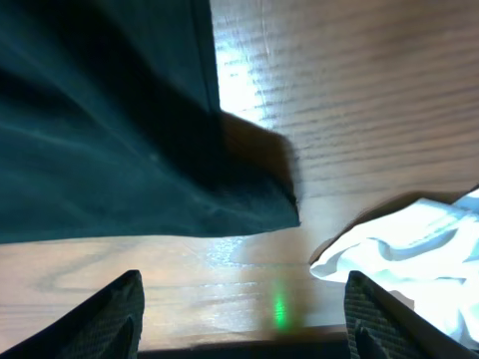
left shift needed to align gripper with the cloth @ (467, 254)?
No.
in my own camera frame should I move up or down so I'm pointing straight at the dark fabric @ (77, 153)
Go up to aim at the dark fabric @ (77, 153).
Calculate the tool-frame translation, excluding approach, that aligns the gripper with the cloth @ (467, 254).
The alignment correction needed for the cloth @ (467, 254) in gripper coordinates is 12.0 centimetres right and 3.8 centimetres down.
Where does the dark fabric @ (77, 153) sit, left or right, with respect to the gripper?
Left, no doubt.
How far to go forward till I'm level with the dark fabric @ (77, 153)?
6.5 centimetres.
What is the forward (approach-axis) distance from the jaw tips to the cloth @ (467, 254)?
6.9 centimetres forward.
